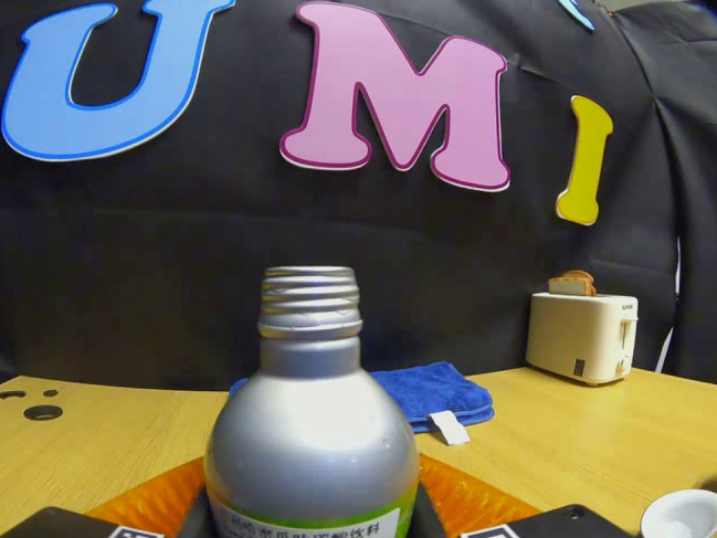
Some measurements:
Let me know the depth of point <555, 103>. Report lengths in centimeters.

Around 51.1 cm

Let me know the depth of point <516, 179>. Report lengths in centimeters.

Around 50.9 cm

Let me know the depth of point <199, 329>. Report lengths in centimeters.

Around 39.0 cm

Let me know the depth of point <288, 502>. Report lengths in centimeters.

Around 6.7 cm

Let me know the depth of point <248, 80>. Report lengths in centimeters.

Around 36.2 cm

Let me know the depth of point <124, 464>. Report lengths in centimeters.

Around 19.4 cm

